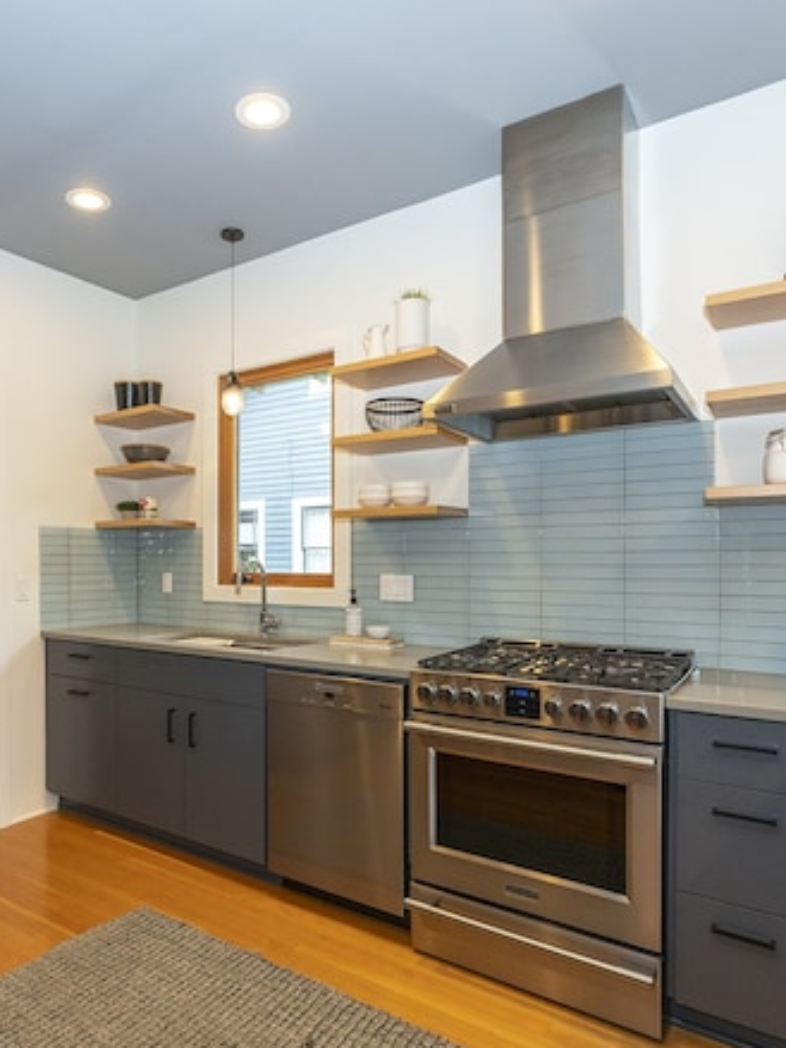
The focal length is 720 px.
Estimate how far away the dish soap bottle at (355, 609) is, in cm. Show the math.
Opposite edges: (354, 588), (354, 637)
True span ≈ 21.8 cm
Apparent span = 637 − 588 = 49 px
Distance = focal length × true span ÷ apparent span = 720 × 21.8 ÷ 49 = 320.3 cm
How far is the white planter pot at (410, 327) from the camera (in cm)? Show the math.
Opposite edges: (412, 296), (411, 350)
True span ≈ 22.3 cm
Apparent span = √((412 − 411)² + (350 − 296)²) = 54 px
Distance = focal length × true span ÷ apparent span = 720 × 22.3 ÷ 54 = 297.3 cm
